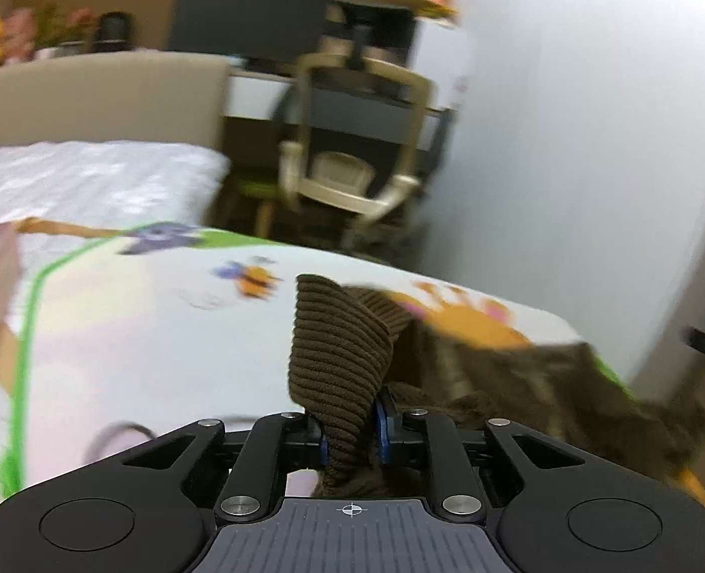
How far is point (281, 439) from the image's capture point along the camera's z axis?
87 millimetres

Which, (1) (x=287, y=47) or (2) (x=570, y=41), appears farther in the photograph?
(1) (x=287, y=47)

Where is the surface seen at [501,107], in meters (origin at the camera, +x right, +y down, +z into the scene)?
(0.520, -0.636, 1.150)

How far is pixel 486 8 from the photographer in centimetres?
124.9

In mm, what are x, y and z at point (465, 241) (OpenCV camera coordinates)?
(380, -153, 1235)

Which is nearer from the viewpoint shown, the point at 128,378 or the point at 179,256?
the point at 128,378

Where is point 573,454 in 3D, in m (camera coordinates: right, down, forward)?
(0.052, 0.039, 0.071)

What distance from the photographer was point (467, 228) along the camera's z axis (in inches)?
48.59

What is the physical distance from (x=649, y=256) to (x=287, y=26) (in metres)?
1.269

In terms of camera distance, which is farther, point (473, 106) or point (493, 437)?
point (473, 106)

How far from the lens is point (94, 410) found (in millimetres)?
141

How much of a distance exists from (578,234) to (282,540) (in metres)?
1.007

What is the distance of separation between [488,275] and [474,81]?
0.811 metres

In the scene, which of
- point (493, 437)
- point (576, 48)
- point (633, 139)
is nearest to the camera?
point (493, 437)

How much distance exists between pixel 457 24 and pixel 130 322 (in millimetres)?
1710

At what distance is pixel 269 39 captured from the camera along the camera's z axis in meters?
1.073

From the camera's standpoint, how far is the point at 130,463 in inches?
2.71

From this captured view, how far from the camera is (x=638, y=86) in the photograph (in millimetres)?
672

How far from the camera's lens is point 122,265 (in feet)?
0.718

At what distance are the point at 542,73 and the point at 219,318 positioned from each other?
1.262 m

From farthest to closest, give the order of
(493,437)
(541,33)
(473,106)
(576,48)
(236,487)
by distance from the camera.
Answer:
(473,106)
(541,33)
(576,48)
(493,437)
(236,487)

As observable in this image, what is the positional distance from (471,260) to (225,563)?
1227 mm

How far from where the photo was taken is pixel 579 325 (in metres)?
0.805
